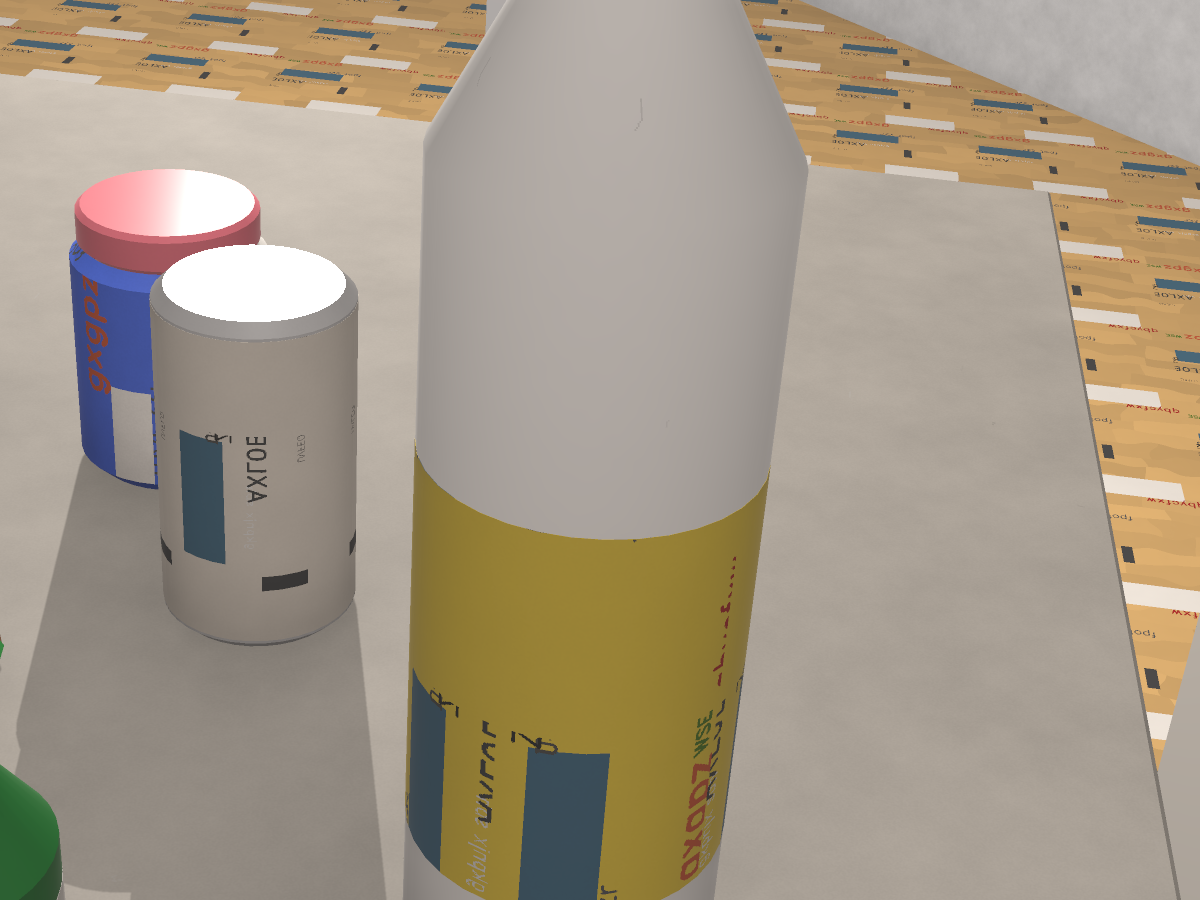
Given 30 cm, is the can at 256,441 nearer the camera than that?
Nope
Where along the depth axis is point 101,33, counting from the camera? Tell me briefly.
About 401.4 cm from the camera.
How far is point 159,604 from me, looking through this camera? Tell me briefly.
Close to 68.8 cm.
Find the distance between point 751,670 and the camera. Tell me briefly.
67.8 cm or so.
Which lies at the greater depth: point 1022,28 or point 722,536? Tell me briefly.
Point 1022,28.
